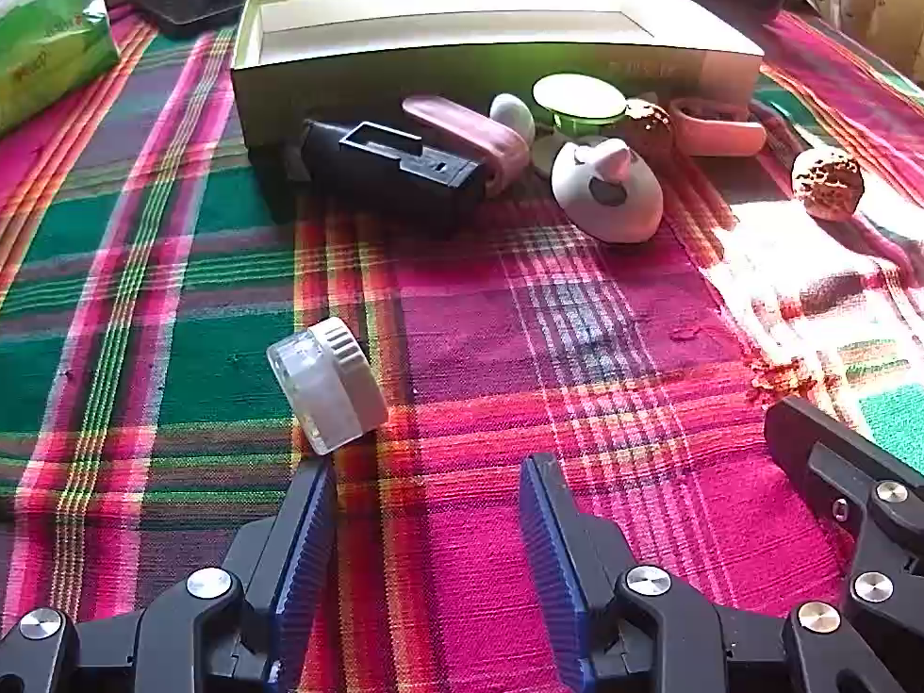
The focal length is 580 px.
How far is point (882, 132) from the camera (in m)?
0.256
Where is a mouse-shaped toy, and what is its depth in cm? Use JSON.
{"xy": [604, 193], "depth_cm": 17.2}
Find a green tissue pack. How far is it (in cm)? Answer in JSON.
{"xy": [15, 61], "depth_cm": 24.8}
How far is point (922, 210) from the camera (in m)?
0.204
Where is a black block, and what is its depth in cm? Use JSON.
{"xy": [397, 174], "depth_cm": 17.7}
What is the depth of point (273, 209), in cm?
19.6
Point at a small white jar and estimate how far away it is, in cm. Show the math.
Pixel: (328, 387)
Edge pixels: (303, 330), (356, 440)
Apparent span = √((356 - 303)² + (440 - 330)²) = 122 px
True span ≈ 2.6 cm
Depth = focal length × true span / apparent span = 580 × 2.6 / 122 = 12.4 cm
